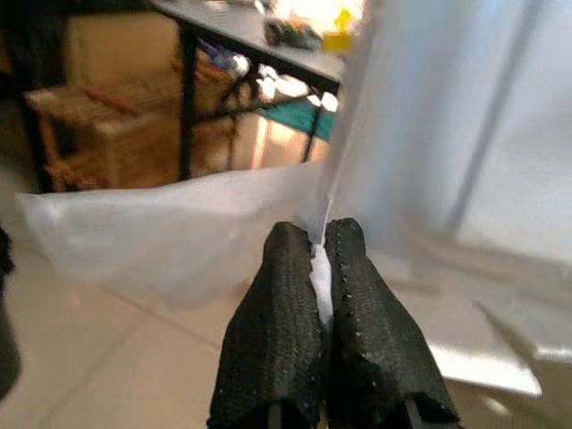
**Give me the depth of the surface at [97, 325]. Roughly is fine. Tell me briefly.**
Relative to the camera, the surface at [97, 325] sits at a depth of 0.85 metres.

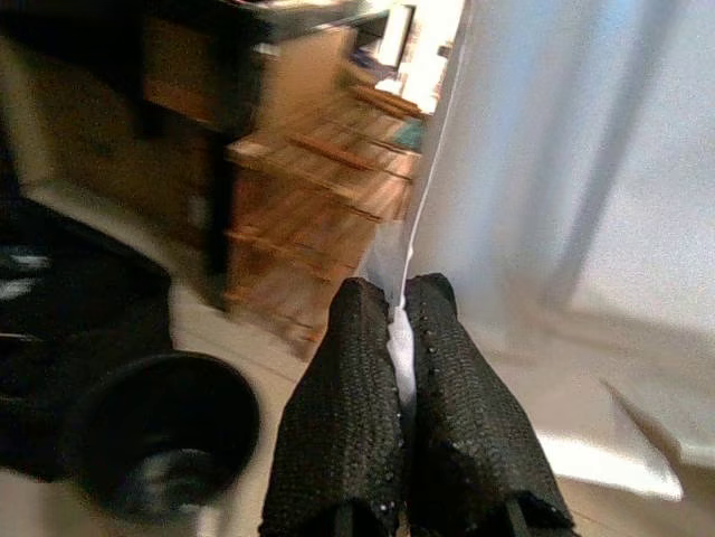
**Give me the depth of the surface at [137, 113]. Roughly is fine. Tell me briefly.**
Relative to the camera, the surface at [137, 113] sits at a depth of 0.93 metres.

